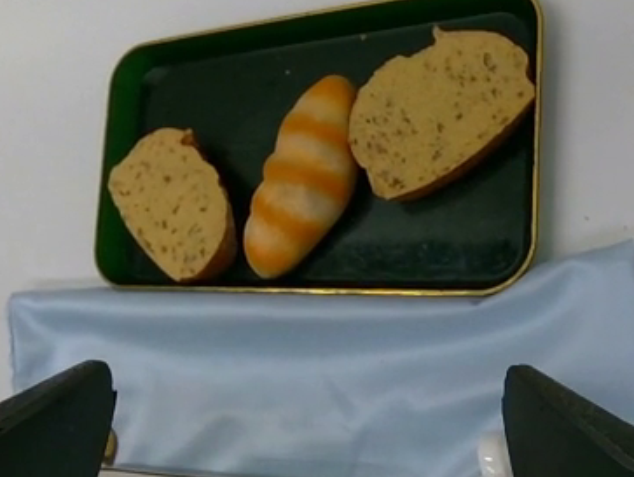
### Camera-to-pixel <390, 437> range?
39.5 centimeters

### Pixel <421, 325> — depth?
38.4 centimeters

### Pixel <559, 243> — depth?
37.6 centimeters

### Say the depth of pixel <402, 332>.
39.1 centimeters

